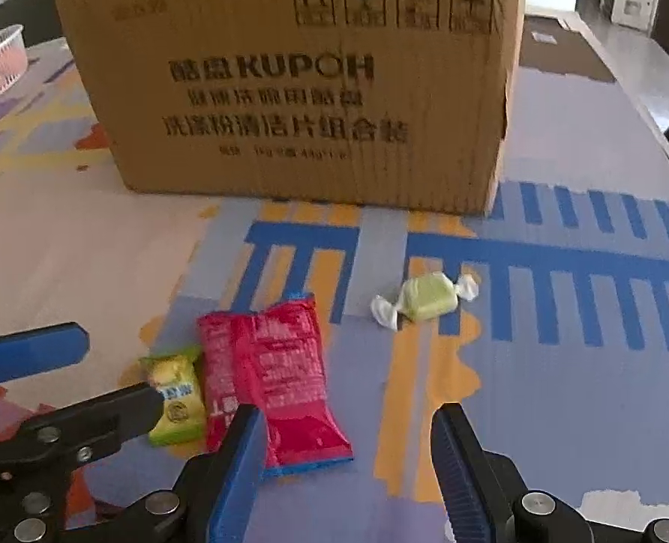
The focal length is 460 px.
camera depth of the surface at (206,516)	7.1 centimeters.
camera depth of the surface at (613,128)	30.2 centimeters.
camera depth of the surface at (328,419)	16.6 centimeters.
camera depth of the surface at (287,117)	21.8 centimeters.
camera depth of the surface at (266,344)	18.4 centimeters.
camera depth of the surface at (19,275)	25.3 centimeters.
